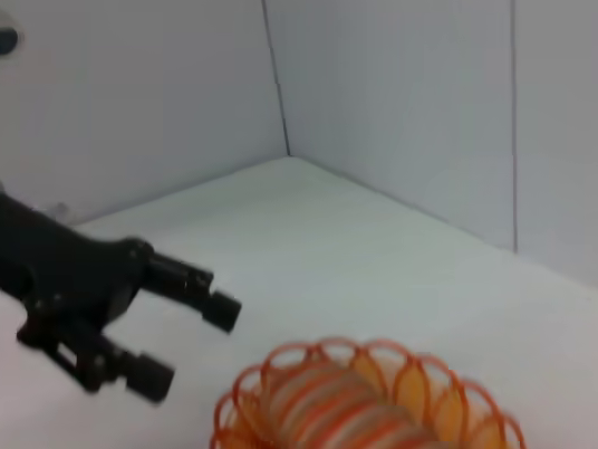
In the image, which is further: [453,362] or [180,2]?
[180,2]

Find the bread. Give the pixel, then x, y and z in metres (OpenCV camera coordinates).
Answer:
[350, 432], at (0.025, 0.099, 0.325)

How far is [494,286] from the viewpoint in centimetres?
52.1

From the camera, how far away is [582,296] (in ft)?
1.608

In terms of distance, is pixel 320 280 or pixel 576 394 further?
pixel 320 280

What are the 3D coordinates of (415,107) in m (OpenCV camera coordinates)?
(0.106, -0.106, 0.610)

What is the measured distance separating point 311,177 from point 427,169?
0.657 feet

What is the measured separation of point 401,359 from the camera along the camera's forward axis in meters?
0.460

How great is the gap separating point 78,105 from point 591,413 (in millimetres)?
586

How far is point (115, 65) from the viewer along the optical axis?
0.745m

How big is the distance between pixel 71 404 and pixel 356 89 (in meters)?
0.401

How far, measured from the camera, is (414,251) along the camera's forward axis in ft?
1.935

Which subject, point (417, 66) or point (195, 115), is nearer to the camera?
point (417, 66)

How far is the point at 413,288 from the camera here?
53.7cm

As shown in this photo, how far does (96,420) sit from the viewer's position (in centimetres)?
45.6

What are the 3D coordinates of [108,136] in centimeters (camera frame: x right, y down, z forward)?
(-21.3, -9.8, 76.3)

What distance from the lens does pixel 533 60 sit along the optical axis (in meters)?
0.471

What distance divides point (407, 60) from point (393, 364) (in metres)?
0.294
